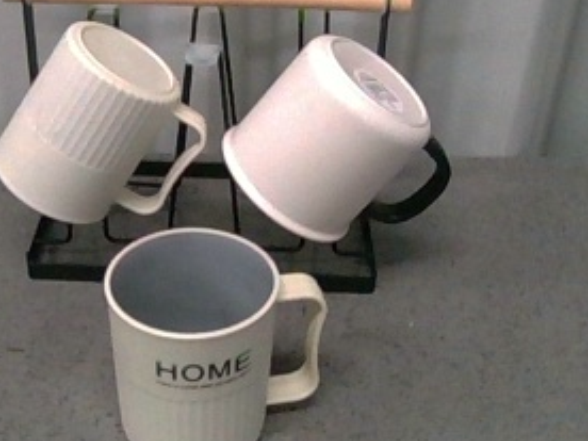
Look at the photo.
Which one's nearer, pixel (520, 197) or pixel (318, 203)?
Pixel (318, 203)
How far into the scene is pixel (188, 139), counting from the camera?
0.593 meters
Who is nearer to the camera, pixel (207, 399) or pixel (84, 30)?
Pixel (207, 399)
Distance, pixel (188, 139) to pixel (318, 203)?
0.147 meters
